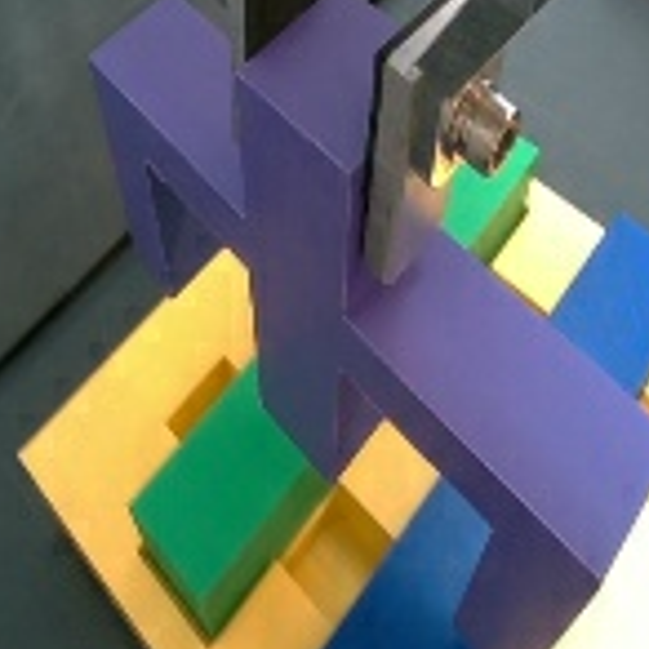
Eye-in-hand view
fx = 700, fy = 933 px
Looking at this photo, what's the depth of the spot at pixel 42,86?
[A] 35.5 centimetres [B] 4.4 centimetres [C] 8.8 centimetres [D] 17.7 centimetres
A
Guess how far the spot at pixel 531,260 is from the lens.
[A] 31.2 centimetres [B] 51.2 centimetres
A
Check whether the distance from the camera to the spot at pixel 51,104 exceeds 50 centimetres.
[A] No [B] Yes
A
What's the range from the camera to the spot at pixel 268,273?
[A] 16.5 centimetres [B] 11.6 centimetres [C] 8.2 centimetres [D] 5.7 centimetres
A
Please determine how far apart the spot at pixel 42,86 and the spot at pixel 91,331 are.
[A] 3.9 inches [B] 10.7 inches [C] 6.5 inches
A
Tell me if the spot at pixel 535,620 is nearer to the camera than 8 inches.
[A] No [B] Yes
B
